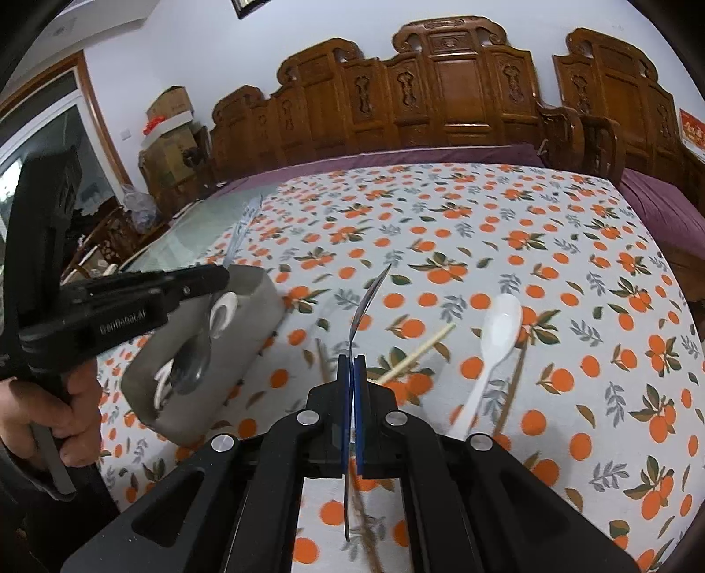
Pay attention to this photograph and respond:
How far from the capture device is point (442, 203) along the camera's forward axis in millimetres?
396

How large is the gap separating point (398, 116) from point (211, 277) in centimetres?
123.2

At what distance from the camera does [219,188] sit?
1635 mm

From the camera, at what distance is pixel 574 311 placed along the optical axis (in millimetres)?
194

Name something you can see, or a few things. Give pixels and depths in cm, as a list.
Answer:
- dark brown chopstick (511,388): 17.1 cm
- pale chopstick (418,353): 21.8 cm
- white ceramic spoon (493,335): 19.9 cm
- tray (260,318): 26.6 cm

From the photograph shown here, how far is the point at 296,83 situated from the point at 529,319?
62.41 inches

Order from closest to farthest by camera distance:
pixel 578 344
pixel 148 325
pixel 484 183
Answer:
pixel 148 325 < pixel 578 344 < pixel 484 183

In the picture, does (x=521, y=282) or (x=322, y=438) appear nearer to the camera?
(x=322, y=438)

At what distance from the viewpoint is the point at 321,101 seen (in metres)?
1.147

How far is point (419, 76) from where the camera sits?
2.880ft

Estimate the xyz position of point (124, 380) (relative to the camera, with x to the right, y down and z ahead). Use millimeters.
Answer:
(-260, 95, 219)

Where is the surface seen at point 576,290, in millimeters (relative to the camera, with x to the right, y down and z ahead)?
(233, -7, 207)

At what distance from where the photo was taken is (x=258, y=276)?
298mm

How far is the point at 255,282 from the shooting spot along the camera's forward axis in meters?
0.310

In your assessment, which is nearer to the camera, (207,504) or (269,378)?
(207,504)

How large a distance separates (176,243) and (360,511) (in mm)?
834

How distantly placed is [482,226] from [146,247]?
104.3 centimetres

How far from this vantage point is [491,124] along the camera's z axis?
2.787ft
